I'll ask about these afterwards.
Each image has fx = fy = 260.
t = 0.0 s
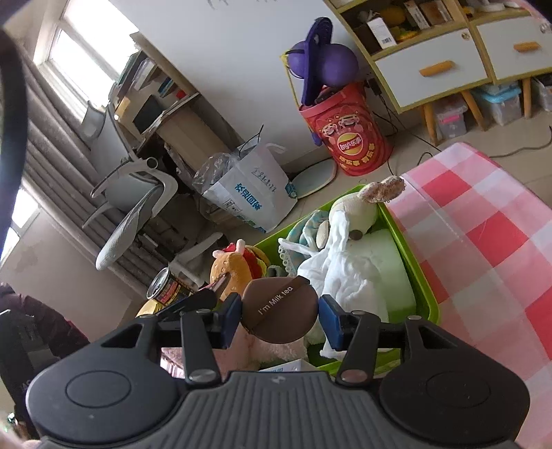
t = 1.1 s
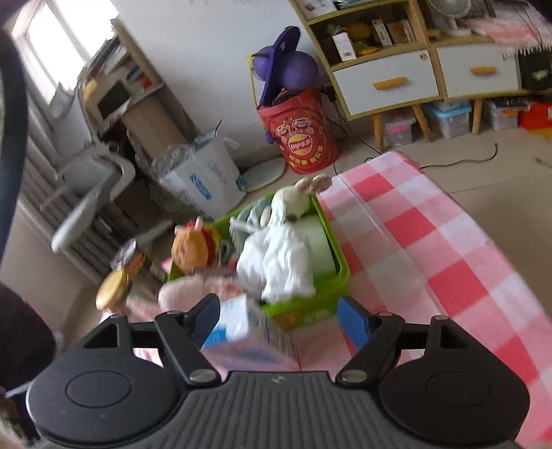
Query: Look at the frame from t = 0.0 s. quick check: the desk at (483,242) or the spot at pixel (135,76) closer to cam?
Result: the desk at (483,242)
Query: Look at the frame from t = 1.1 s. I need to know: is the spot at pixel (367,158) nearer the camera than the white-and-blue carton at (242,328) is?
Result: no
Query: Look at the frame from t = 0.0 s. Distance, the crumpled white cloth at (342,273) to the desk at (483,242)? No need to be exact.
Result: approx. 17cm
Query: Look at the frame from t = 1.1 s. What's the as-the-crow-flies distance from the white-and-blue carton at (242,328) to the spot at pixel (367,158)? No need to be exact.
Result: approx. 96cm
